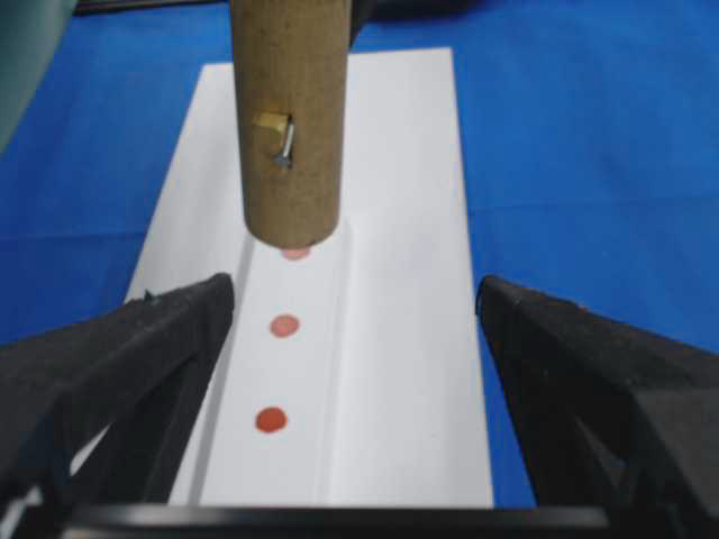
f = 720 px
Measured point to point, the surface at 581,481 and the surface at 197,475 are 0.288 meters apart.
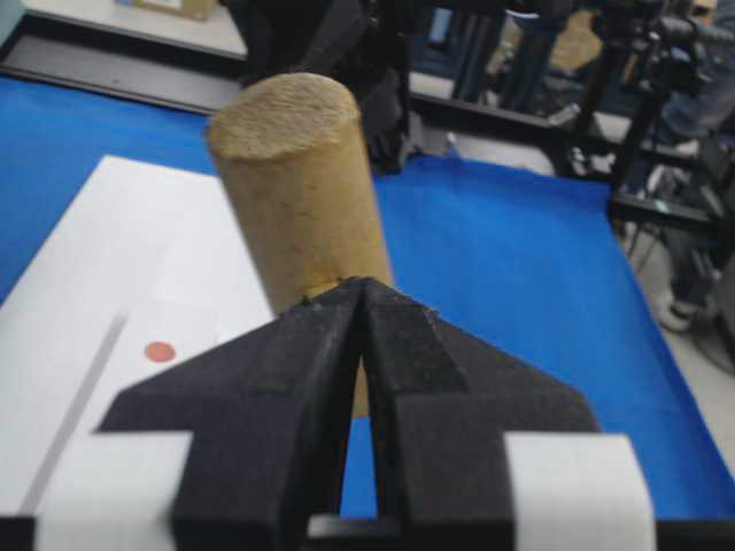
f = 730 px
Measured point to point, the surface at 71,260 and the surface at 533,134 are 0.601 meters apart.
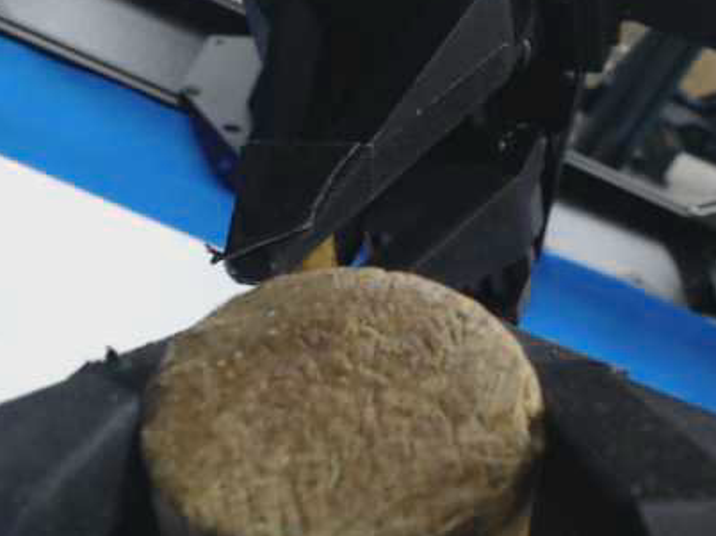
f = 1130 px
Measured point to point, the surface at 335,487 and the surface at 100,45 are 0.625 meters apart.
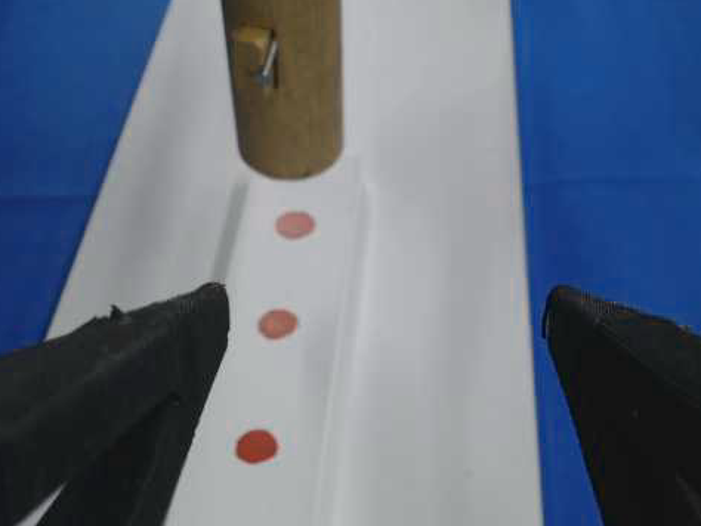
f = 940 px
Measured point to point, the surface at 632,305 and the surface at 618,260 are 0.028 meters apart.
